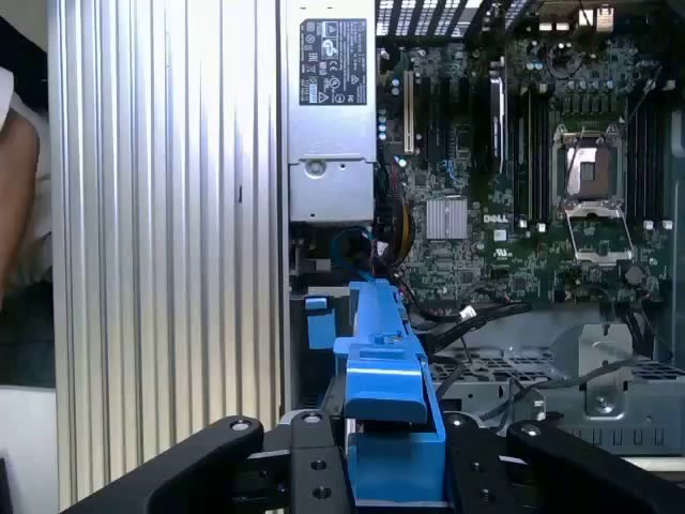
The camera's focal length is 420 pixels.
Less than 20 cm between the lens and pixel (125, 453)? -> nope
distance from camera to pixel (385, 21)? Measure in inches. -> 16.2 in, roughly.
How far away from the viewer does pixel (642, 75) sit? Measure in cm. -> Maybe 44.3 cm.
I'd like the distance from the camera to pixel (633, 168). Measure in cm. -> Estimated at 45.0 cm.
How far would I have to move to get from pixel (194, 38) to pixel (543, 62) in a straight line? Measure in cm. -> It comes to 38.3 cm.
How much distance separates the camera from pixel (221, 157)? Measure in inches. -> Looks like 18.9 in.
